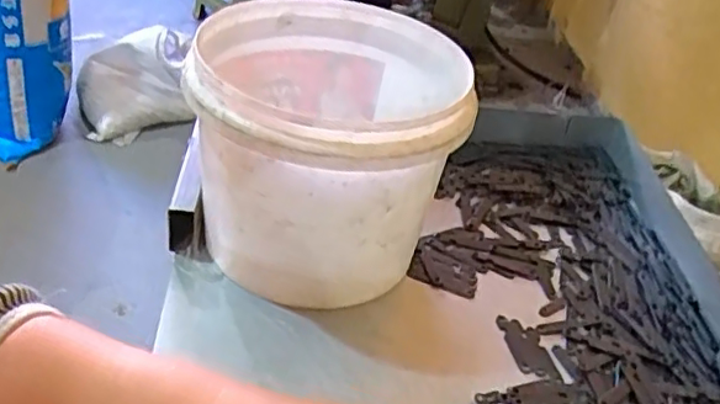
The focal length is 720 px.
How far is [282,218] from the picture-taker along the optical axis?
0.448m

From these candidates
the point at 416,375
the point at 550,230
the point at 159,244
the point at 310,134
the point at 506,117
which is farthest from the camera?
the point at 159,244

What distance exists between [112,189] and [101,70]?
431 mm

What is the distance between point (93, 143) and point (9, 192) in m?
0.261

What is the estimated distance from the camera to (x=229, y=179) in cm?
45.4

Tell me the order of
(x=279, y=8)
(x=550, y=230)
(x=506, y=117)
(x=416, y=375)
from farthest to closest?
(x=506, y=117)
(x=550, y=230)
(x=279, y=8)
(x=416, y=375)

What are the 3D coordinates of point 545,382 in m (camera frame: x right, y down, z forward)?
(0.122, 0.119, 0.475)

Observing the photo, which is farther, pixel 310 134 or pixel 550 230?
pixel 550 230

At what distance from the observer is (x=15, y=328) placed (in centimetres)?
30.9

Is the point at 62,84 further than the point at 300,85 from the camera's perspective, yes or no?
Yes

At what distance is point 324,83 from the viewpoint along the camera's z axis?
22.70 inches

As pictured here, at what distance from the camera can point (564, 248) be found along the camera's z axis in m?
0.595

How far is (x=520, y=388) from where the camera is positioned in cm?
46.8

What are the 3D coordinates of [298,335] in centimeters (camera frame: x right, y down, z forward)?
(-4.1, 9.0, 47.7)

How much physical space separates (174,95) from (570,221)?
1.585m

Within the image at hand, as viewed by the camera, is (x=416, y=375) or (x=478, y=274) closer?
(x=416, y=375)

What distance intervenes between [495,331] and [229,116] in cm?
24.2

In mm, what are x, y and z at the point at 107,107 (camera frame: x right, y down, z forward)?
(-727, -272, 2044)

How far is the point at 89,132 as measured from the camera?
200.2 cm

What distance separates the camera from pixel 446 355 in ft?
1.608

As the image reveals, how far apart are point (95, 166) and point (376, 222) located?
1666mm

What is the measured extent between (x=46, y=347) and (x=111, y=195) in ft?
5.462

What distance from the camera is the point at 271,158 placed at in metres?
0.413
